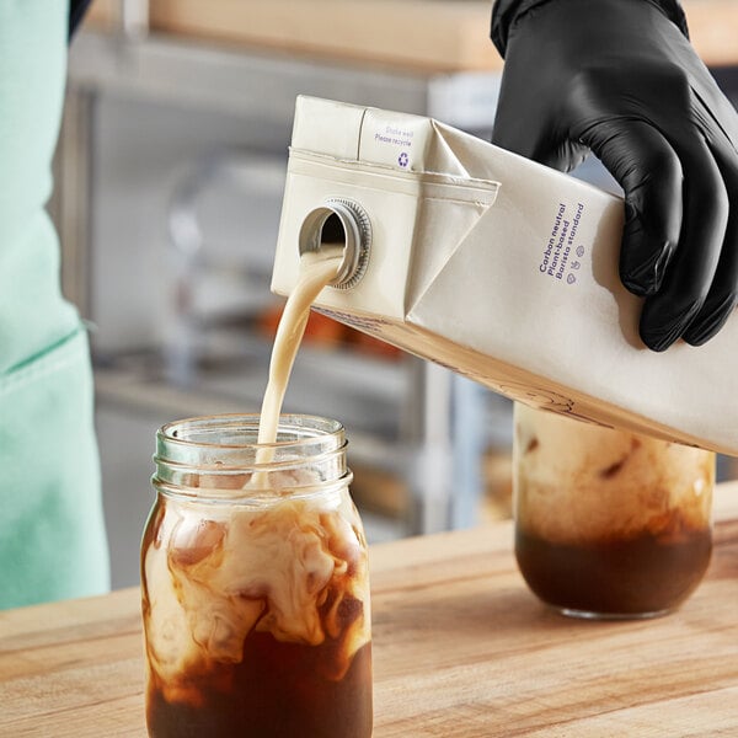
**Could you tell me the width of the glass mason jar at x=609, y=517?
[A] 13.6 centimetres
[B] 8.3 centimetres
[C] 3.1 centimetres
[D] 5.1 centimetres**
B

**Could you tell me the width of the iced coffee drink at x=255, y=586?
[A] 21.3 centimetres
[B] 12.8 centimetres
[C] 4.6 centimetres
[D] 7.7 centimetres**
D

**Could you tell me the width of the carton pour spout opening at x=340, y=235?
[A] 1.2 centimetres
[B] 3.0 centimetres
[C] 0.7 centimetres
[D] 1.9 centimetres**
B

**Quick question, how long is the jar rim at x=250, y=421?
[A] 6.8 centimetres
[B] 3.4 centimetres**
A

